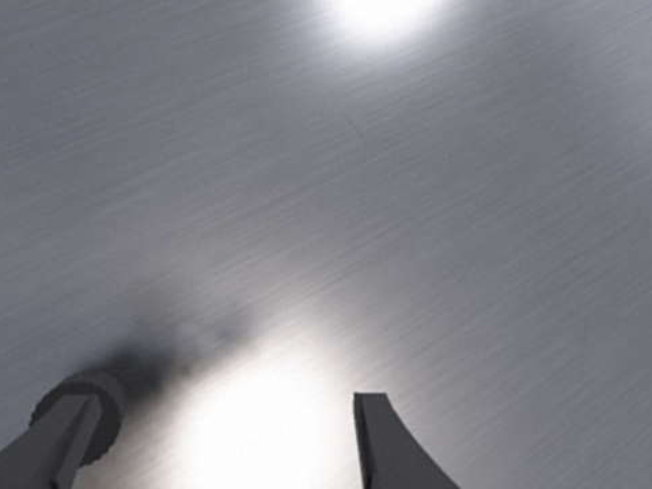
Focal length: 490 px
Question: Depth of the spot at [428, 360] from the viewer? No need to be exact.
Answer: ~23 cm

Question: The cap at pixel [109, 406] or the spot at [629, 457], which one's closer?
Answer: the cap at pixel [109, 406]

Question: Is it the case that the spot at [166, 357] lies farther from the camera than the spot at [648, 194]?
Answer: no

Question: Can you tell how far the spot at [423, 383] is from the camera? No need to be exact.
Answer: ~23 cm

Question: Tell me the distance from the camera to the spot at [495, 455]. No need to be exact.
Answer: ~24 cm

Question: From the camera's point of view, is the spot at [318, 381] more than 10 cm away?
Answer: yes

